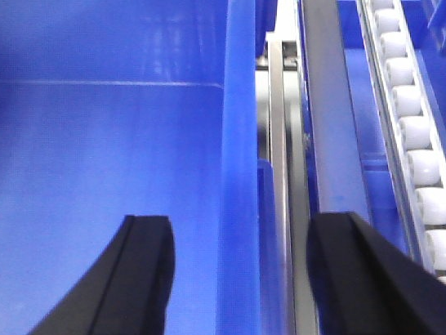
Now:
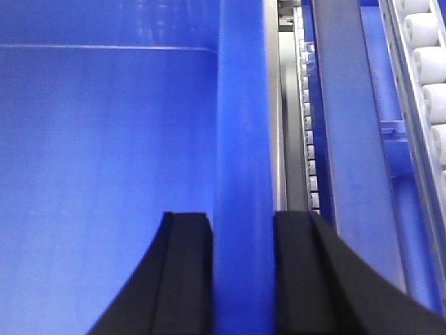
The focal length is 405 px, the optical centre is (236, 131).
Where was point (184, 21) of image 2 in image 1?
[200, 64]
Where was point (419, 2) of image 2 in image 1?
[397, 49]
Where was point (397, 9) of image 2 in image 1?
[379, 54]
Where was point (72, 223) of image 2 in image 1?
[107, 226]
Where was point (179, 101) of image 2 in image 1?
[195, 128]
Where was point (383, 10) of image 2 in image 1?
[368, 55]
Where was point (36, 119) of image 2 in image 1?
[78, 142]
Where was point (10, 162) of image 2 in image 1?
[56, 176]
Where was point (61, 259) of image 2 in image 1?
[97, 256]
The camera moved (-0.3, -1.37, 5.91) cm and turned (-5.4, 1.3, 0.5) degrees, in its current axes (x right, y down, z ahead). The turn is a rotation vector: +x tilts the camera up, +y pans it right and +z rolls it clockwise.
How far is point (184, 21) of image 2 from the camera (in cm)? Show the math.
In image 1: (200, 64)
Lens distortion: small
Corrected for the turn = (200, 64) rotated by (5.4, -1.3, -0.5) degrees = (189, 24)
Shift in x = 189 - 184 = 5 px, too small to triangulate
Depth ≈ 29.1 cm
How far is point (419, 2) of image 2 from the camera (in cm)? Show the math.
In image 1: (397, 49)
Lens distortion: small
Corrected for the turn = (397, 49) rotated by (5.4, -1.3, -0.5) degrees = (389, 8)
Shift in x = 389 - 419 = -30 px
Pixels from centre = 389 - 236 = 153 px
Depth = (focal length × move right - pixels from centre × move ahead) / shift = (405 × (-0.3) - 153 × 5.91) / (-30) = (-121.5 - 904.23) / (-30) = -1025.73 / (-30) = 34.2 cm
